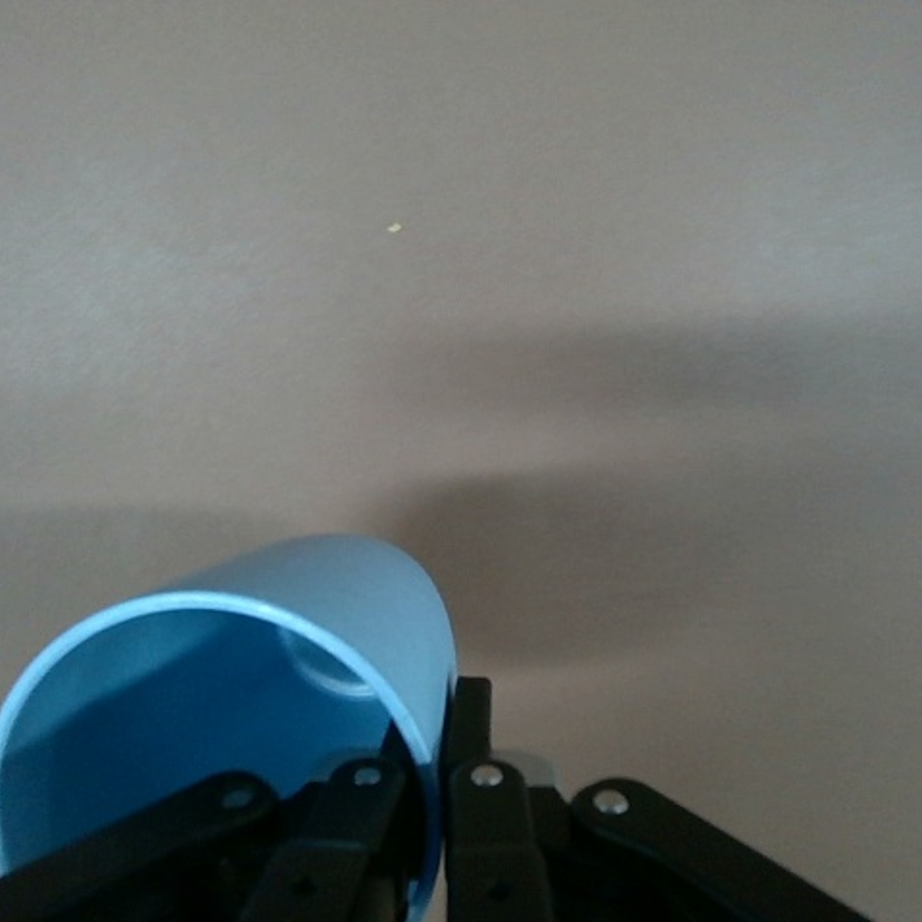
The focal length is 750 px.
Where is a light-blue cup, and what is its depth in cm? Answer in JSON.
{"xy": [275, 663], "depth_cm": 21.5}
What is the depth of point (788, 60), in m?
0.27
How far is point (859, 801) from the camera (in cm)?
33.0
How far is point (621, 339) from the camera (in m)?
0.28
